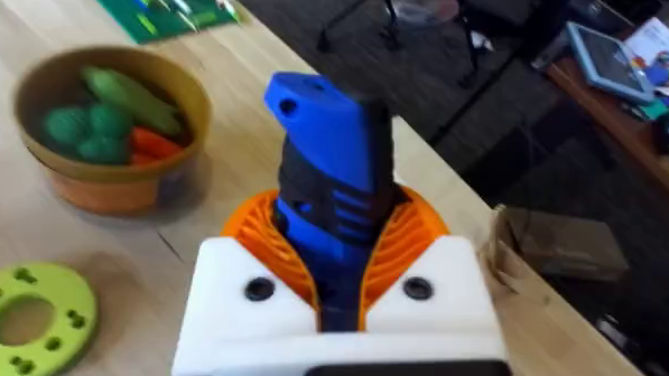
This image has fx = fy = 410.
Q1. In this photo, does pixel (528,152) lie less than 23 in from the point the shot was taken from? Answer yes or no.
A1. No.

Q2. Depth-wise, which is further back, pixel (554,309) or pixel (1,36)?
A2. pixel (554,309)

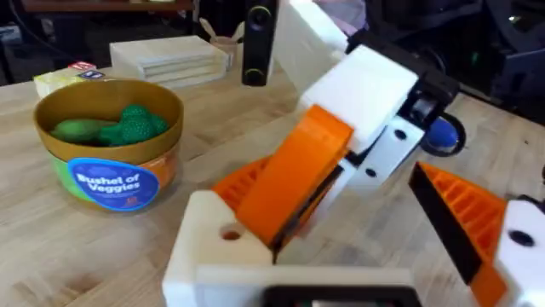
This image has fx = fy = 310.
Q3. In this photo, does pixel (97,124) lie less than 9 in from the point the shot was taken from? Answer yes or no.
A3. No.

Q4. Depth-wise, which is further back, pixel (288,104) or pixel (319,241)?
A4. pixel (288,104)

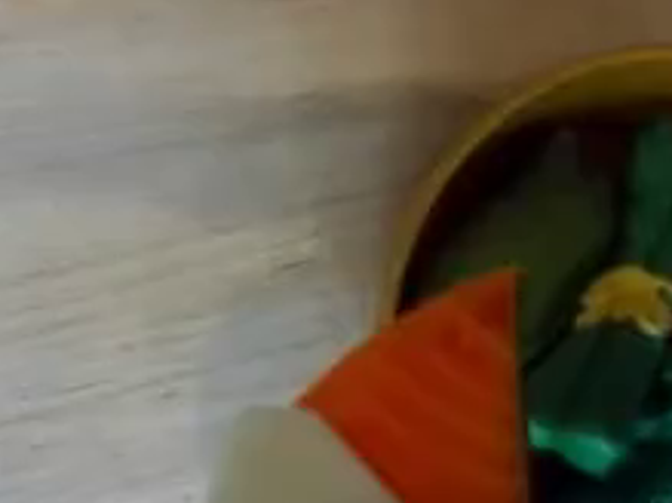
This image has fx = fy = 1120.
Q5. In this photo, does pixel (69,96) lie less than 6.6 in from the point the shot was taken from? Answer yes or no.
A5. No.

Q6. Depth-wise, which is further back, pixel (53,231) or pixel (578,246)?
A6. pixel (53,231)

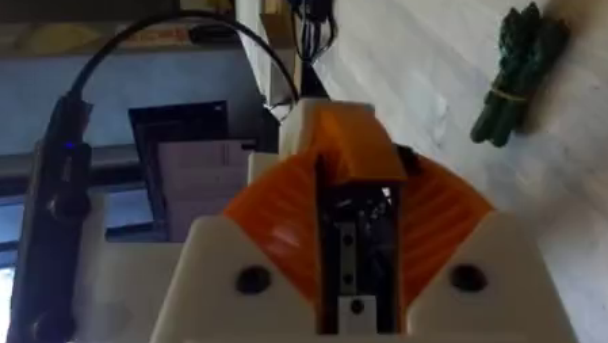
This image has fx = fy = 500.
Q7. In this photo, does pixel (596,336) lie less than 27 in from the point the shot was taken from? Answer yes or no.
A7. Yes.

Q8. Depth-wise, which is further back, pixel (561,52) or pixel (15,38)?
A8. pixel (15,38)

